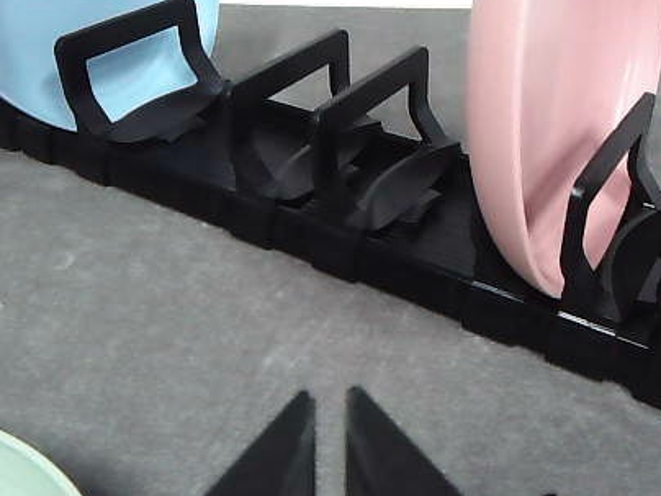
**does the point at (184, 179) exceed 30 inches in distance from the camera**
no

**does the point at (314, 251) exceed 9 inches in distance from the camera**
yes

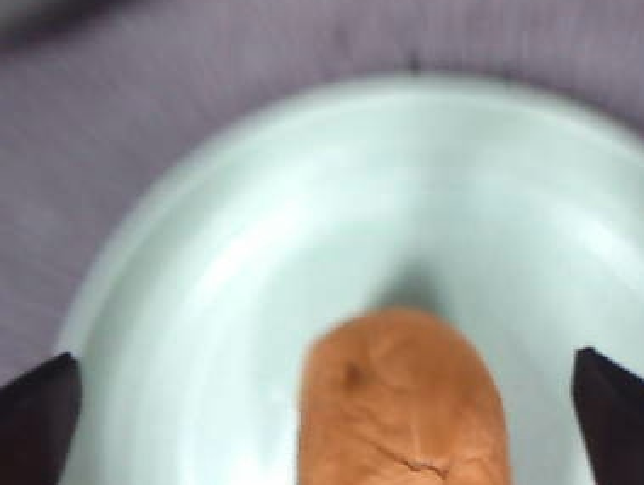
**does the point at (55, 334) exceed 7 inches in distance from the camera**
yes

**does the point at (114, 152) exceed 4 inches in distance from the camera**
yes

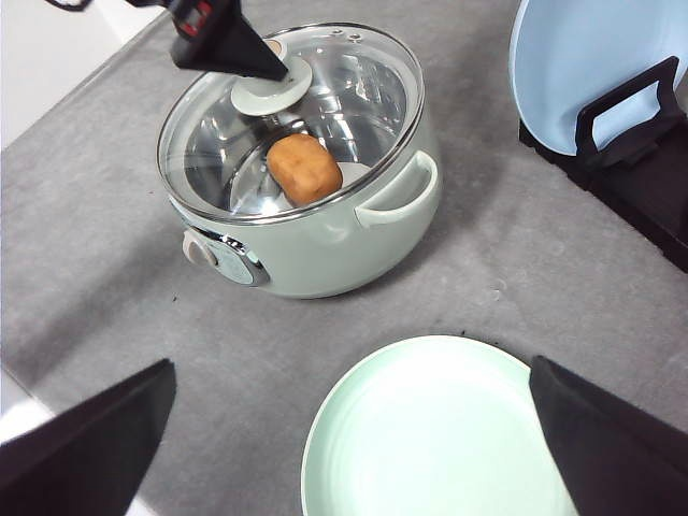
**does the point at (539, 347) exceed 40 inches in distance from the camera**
no

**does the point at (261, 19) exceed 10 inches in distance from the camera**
yes

